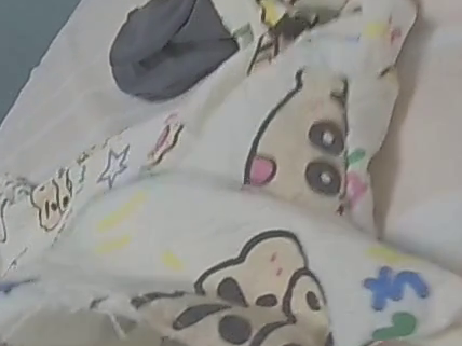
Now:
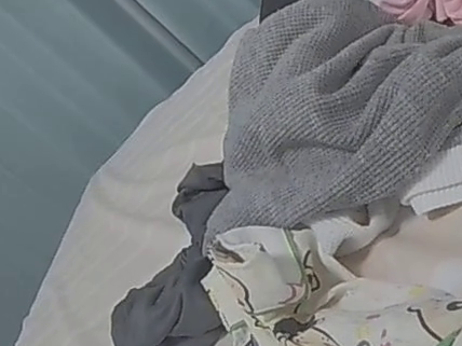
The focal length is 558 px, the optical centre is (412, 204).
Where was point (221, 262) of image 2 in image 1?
out of view
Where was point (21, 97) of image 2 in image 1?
out of view
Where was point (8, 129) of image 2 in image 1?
out of view
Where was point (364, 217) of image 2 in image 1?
out of view
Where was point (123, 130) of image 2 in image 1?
out of view
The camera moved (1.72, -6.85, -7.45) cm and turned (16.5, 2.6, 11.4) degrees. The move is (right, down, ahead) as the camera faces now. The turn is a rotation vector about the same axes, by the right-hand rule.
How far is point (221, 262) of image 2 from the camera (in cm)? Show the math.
Match in image 1: out of view, so can't triangulate
Depth by eye ≈ 27.5 cm
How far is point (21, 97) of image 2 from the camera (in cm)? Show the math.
Match in image 1: out of view, so can't triangulate
Depth by eye ≈ 133.6 cm
